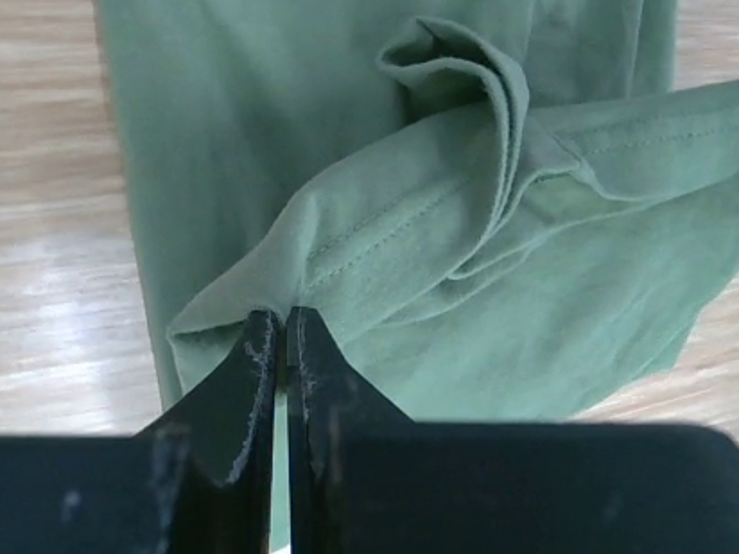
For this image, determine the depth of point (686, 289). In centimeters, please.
25.2

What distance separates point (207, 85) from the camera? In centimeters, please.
20.4

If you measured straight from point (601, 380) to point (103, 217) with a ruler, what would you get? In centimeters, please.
18.9

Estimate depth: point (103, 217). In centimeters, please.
20.9

